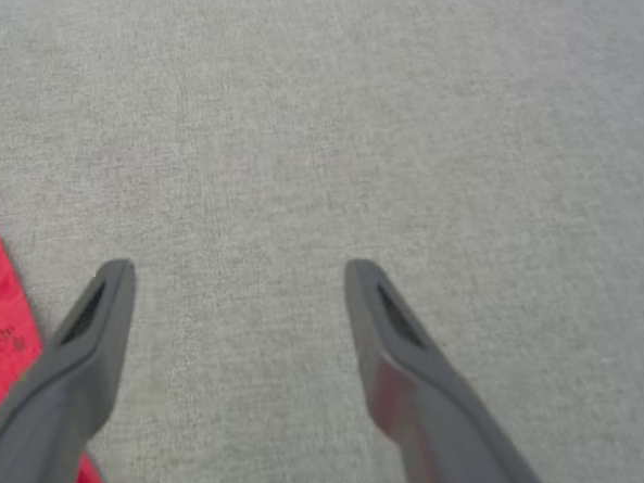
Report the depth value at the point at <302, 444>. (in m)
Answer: 0.178 m
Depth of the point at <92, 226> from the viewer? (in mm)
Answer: 214 mm
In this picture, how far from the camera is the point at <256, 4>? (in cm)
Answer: 30.1 cm
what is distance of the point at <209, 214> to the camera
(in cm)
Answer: 21.9 cm
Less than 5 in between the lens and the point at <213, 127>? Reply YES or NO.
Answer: NO
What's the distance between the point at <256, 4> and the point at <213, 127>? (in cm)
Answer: 10.0 cm
